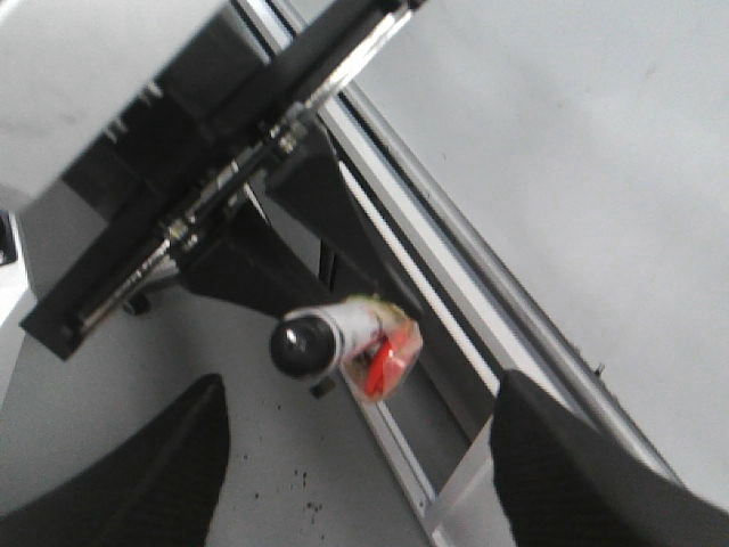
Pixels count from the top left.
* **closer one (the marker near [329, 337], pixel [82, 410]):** marker near [329, 337]
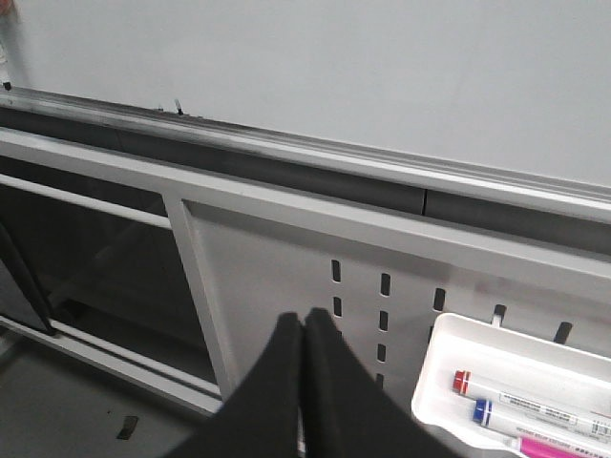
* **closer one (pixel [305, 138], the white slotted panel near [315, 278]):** pixel [305, 138]
